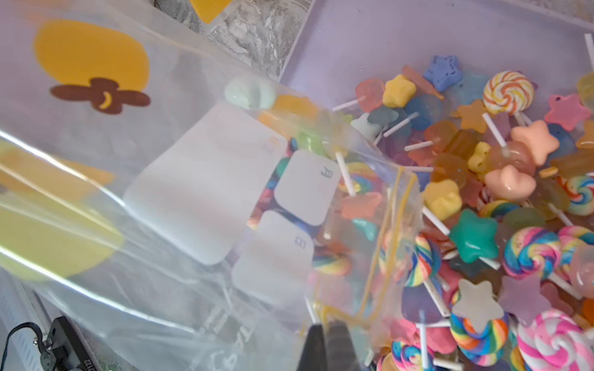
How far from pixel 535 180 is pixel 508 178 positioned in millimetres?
14

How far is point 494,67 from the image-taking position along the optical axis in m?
0.204

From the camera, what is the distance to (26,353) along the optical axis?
52.7 cm

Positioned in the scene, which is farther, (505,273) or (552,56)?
(552,56)

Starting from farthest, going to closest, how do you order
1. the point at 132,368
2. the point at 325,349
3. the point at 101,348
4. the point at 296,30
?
the point at 101,348 > the point at 132,368 > the point at 296,30 > the point at 325,349

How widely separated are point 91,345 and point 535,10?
0.549 m

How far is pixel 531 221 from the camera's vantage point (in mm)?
162

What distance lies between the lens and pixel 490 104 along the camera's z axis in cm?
19.6

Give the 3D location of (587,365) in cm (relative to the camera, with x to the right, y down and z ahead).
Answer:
(12.0, 6.9, 14.0)

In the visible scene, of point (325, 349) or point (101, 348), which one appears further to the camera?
point (101, 348)

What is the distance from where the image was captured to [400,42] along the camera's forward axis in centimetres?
23.7

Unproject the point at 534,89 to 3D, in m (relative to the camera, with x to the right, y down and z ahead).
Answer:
(0.140, -0.052, 0.186)

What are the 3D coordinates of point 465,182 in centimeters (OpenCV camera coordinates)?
(10.3, -0.2, 20.0)

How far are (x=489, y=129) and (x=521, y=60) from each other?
45 millimetres

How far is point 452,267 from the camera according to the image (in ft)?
0.584

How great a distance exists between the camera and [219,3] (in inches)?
11.02

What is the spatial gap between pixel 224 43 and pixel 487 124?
25.6cm

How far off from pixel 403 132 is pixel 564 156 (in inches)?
3.57

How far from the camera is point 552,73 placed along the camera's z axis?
0.186 metres

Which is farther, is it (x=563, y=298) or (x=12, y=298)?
(x=12, y=298)

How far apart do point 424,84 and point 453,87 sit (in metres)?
0.019

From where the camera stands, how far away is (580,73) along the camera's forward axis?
17.8cm

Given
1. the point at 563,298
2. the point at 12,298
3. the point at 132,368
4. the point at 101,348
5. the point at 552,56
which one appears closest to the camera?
the point at 563,298
